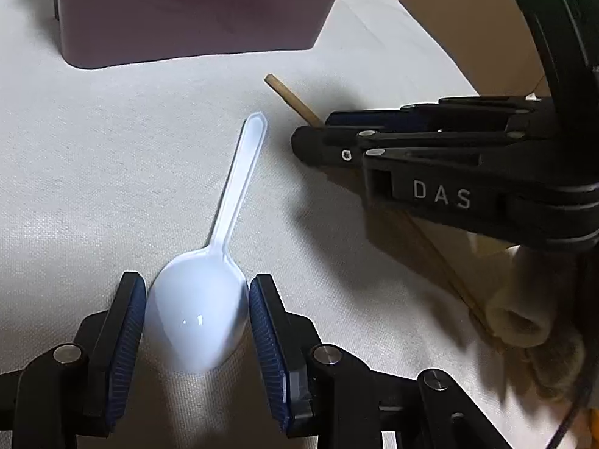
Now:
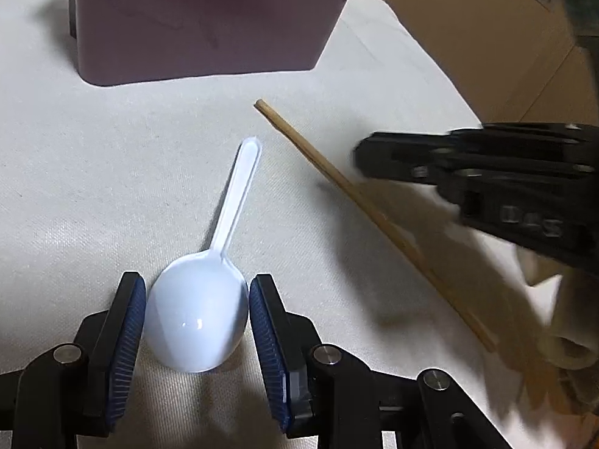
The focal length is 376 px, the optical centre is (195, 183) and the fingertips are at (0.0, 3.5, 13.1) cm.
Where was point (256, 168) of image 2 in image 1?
[259, 154]
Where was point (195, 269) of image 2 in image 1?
[196, 267]
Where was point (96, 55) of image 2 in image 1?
[80, 37]
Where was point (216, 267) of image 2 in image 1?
[216, 265]
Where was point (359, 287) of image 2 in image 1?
[365, 281]
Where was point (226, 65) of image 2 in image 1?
[219, 44]
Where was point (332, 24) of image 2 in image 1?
[330, 2]
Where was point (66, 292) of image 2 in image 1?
[58, 289]
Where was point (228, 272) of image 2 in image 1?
[229, 269]
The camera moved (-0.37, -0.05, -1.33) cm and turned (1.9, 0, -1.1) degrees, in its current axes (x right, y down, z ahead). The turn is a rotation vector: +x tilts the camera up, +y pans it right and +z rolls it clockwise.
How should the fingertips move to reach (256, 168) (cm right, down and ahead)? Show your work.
Same point in image 1: (259, 154)
Lens distortion: small
Without the rotation = (259, 154) rotated by (-1.9, 0, 1.1) degrees = (259, 168)
Shift in x = 259 - 256 = 3 px, too small to triangulate
Depth: about 19.4 cm
Right of the camera = (x - centre x) * depth / focal length = (256 - 195) * 19.4 / 376 = 3.1 cm
Down from the camera = (y - centre y) * depth / focal length = (168 - 183) * 19.4 / 376 = -0.8 cm
From the fingertips = (right, down, depth) - fingertips = (3.1, -0.8, 19.4) - (0.0, 3.5, 13.1) = (3.1, -4.3, 6.3) cm
Between the fingers? no
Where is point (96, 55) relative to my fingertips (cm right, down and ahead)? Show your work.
Same point in image 1: (80, 37)
Lens distortion: too large to triangulate
Depth: about 19.4 cm
Right of the camera: about -5.5 cm
Down from the camera: about -7.0 cm
From the fingertips = (right, down, depth) - fingertips = (-5.5, -7.0, 19.4) - (0.0, 3.5, 13.1) = (-5.5, -10.5, 6.3) cm
Between the fingers? no
